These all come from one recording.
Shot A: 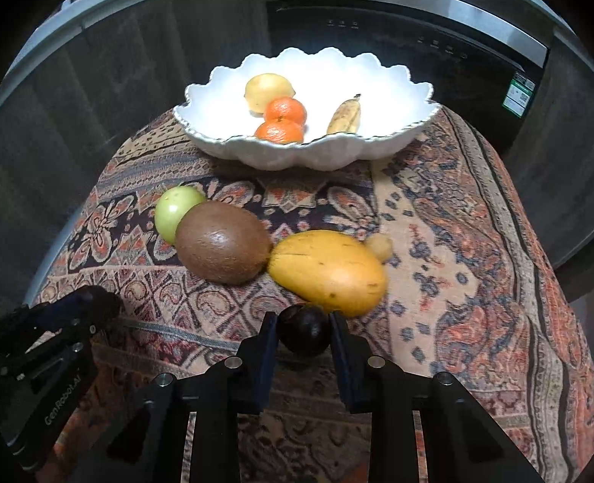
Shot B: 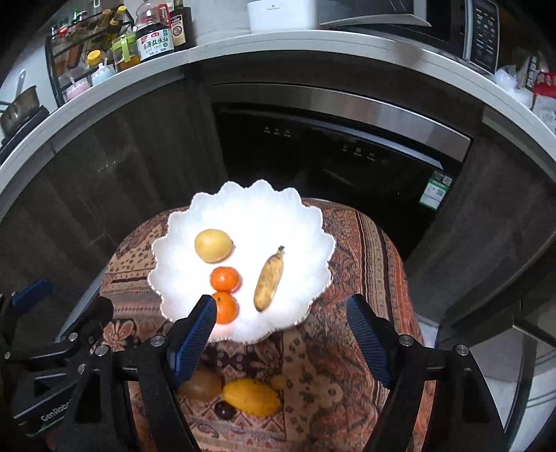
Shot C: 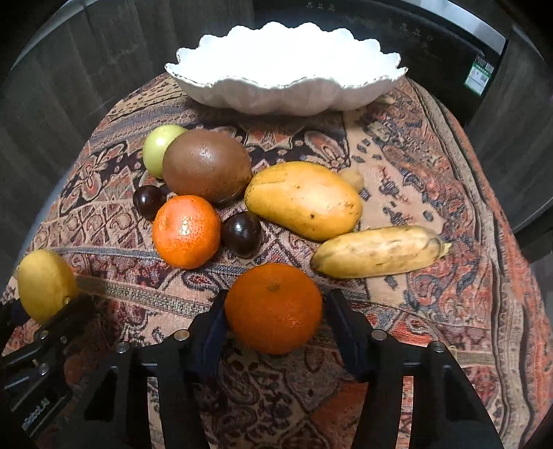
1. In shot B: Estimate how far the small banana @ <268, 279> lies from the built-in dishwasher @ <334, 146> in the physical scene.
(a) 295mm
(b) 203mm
a
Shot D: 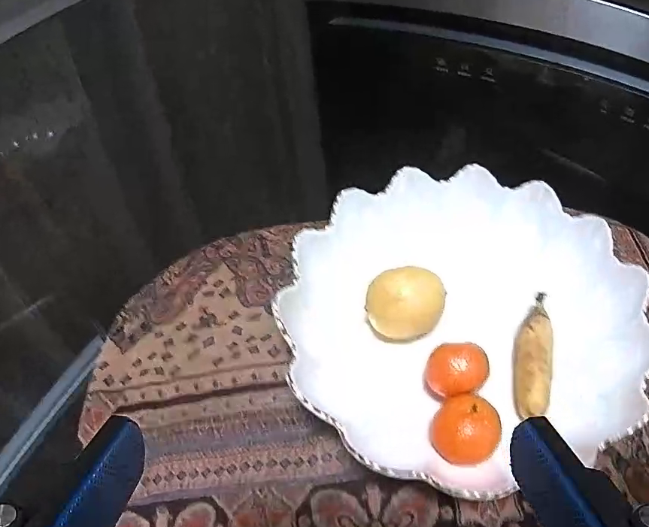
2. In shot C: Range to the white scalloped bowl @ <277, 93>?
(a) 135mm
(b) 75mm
a
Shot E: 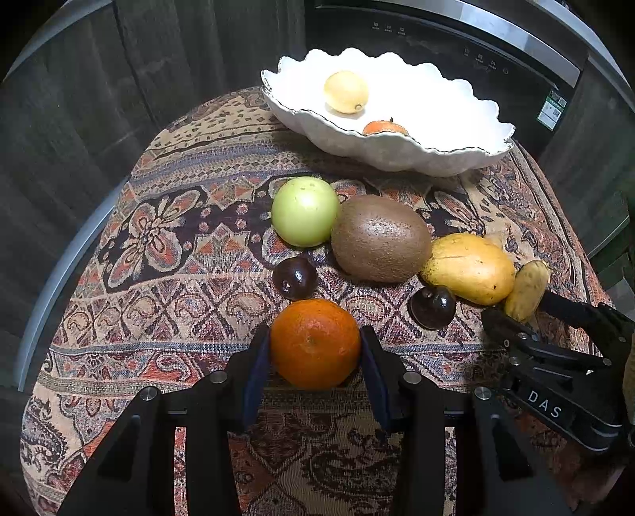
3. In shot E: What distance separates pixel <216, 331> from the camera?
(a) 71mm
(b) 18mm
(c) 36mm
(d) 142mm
d
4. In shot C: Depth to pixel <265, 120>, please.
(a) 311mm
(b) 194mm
b
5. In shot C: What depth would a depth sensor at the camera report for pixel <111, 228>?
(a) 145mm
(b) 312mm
a
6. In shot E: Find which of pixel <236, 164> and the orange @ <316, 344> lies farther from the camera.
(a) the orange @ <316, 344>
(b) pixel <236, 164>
b
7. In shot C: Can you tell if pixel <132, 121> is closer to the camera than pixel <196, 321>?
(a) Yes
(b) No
b
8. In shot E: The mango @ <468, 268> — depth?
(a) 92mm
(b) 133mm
b
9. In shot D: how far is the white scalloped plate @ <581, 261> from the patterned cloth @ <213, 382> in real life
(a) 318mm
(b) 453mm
a
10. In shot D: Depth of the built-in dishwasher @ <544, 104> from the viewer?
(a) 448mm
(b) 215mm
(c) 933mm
a
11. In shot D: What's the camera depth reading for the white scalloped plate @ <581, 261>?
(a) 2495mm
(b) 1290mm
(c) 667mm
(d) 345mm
d
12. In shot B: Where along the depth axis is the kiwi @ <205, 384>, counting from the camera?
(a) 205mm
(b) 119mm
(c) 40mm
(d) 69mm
a
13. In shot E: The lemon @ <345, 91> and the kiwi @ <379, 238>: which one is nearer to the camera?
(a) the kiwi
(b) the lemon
a
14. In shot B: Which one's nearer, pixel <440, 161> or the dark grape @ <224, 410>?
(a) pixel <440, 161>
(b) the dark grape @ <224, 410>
b
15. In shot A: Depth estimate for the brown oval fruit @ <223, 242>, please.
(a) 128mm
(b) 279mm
a
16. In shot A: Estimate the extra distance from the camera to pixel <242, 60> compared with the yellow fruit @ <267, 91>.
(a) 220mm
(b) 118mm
a
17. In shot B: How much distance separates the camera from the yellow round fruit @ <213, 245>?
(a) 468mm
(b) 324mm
b
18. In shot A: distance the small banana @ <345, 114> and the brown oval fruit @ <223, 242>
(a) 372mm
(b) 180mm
b
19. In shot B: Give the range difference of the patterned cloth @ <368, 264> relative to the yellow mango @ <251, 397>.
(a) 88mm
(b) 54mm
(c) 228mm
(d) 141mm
d
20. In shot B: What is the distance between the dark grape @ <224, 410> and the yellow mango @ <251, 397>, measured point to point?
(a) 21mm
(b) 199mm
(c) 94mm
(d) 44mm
d
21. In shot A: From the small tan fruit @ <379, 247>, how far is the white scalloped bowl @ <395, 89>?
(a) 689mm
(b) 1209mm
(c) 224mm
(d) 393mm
c
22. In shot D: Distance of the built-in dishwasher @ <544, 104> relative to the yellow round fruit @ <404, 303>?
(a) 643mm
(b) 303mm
b
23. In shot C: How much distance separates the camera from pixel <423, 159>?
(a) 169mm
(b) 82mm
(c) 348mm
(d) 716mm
a
